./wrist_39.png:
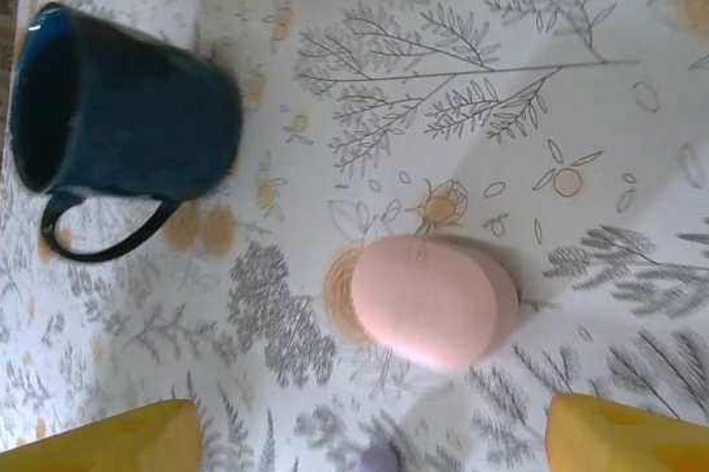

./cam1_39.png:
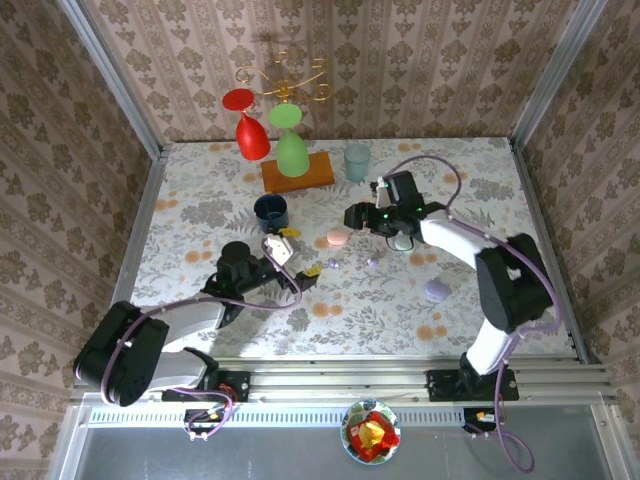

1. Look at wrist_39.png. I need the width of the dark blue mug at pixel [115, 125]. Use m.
0.111
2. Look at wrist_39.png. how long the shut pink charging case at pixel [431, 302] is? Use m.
0.061
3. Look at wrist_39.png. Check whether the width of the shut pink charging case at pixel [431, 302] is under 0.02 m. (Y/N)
N
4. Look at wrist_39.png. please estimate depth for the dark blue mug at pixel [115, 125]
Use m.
0.220
